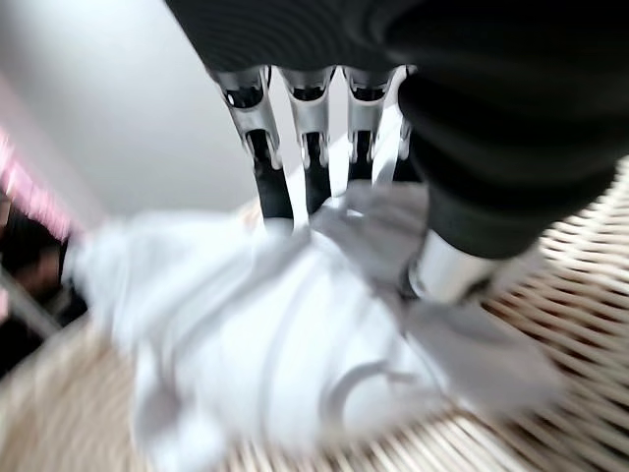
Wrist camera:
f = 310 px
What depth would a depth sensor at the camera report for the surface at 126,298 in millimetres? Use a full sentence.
The camera is separated from the surface at 126,298 by 186 mm.
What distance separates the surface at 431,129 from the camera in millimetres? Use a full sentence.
The surface at 431,129 lies at roughly 61 mm from the camera.
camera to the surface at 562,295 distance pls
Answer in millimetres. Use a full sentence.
In camera coordinates, the surface at 562,295 has a depth of 147 mm.
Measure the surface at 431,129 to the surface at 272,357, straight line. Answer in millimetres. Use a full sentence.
The 3D distance between the surface at 431,129 and the surface at 272,357 comes to 121 mm.
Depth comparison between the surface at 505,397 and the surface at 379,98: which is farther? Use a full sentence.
Between the surface at 505,397 and the surface at 379,98, the greater distance from the camera belongs to the surface at 379,98.
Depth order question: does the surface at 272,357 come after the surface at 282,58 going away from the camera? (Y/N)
Y.
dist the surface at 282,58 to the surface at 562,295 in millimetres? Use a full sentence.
The straight-line distance between the surface at 282,58 and the surface at 562,295 is 159 mm.
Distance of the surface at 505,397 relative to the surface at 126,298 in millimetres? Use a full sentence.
The direct distance between the surface at 126,298 and the surface at 505,397 works out to 201 mm.
